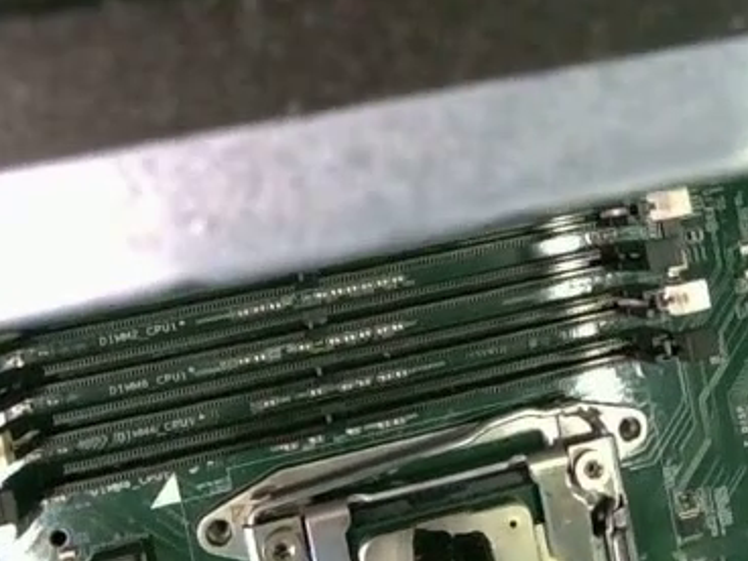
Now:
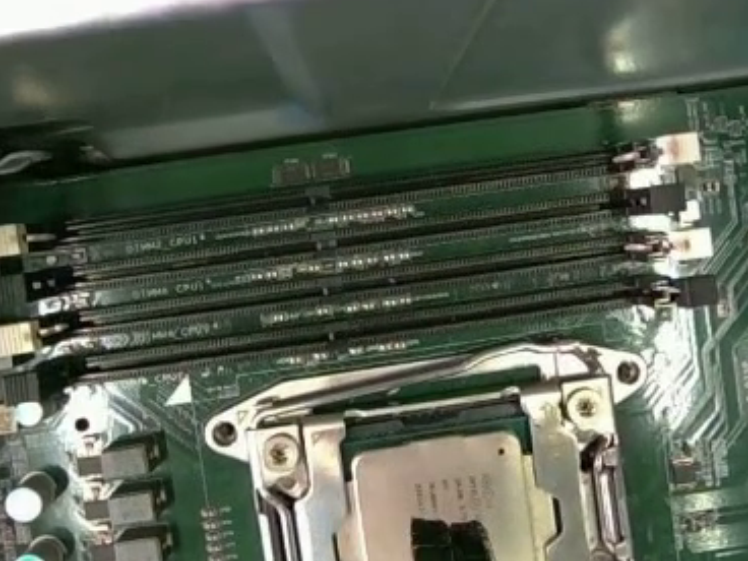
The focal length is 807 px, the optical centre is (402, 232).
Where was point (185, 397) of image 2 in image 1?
[174, 497]
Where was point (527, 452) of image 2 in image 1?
[538, 521]
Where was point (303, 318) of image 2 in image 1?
[296, 400]
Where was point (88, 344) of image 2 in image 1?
[63, 450]
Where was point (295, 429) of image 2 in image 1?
[297, 521]
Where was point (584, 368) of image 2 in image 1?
[587, 429]
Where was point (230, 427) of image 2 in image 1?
[224, 525]
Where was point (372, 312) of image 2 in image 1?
[368, 388]
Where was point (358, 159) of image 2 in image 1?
hidden
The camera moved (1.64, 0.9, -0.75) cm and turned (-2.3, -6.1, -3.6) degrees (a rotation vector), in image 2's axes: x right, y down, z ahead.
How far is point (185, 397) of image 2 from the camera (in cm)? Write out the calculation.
Match in image 1: (174, 497)
Lens distortion: small
Without the rotation = (174, 497) rotated by (2.3, 6.1, 3.6) degrees = (252, 444)
Shift in x = 252 − 185 = 67 px
Pixels from centre = 252 − 402 = -150 px
Depth = (focal length × move right − pixels from centre × move ahead) ÷ shift = (807 × 1.64 − (-150) × (-0.75)) ÷ 67 = (1323.48 − 112.5) ÷ 67 = 1210.98 ÷ 67 = 18.1 cm
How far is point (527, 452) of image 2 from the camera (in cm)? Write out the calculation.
Match in image 1: (538, 521)
Lens distortion: small
Without the rotation = (538, 521) rotated by (2.3, 6.1, 3.6) degrees = (608, 502)
Shift in x = 608 − 527 = 81 px
Pixels from centre = 608 − 402 = 206 px
Depth = (focal length × move right − pixels from centre × move ahead) ÷ shift = (807 × 1.64 − 206 × (-0.75)) ÷ 81 = (1323.48 − (-154.5)) ÷ 81 = 1477.98 ÷ 81 = 18.2 cm
